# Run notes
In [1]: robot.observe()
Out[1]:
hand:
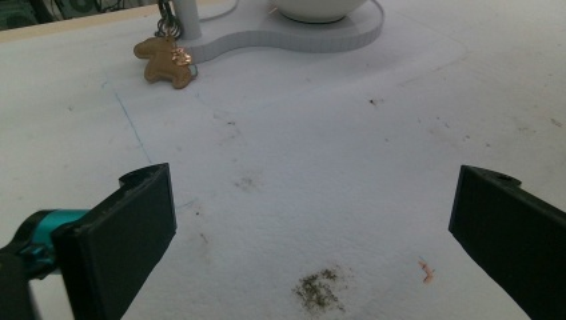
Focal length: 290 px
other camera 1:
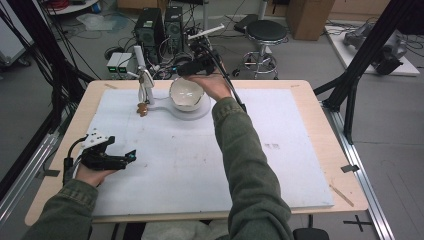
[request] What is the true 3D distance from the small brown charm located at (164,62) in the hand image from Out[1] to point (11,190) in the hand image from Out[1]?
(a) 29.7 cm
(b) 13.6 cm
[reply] b
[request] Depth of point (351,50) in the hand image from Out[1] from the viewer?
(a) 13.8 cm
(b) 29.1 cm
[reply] b
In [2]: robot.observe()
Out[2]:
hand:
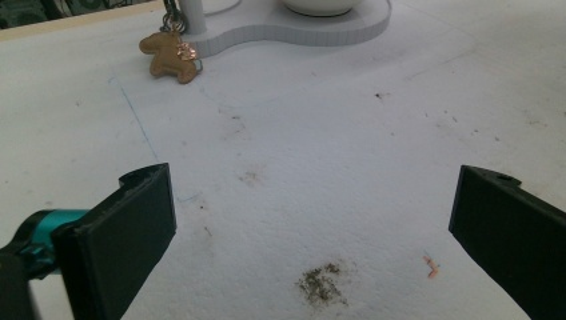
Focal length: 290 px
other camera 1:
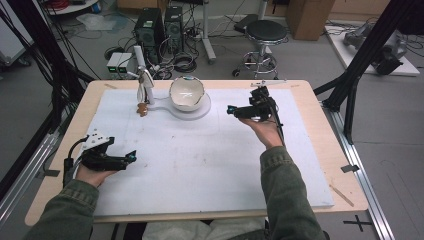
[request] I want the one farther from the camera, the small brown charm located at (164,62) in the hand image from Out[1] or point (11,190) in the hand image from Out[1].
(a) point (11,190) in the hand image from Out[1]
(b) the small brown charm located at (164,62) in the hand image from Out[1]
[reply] b
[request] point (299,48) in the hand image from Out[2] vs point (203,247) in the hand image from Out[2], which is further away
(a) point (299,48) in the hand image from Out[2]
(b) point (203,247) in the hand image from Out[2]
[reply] a
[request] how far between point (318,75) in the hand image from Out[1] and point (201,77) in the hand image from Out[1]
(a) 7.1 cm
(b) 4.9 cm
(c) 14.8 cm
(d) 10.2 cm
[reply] d
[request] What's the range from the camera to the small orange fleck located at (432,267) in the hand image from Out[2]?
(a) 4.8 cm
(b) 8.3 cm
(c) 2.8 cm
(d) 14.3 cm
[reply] d
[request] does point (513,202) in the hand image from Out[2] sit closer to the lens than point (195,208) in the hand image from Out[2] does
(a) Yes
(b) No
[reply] a
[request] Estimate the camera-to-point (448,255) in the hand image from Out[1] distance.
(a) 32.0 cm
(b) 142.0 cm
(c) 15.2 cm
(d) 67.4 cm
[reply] c
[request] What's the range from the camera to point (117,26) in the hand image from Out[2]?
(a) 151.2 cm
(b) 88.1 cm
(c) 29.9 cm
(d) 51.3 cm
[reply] c
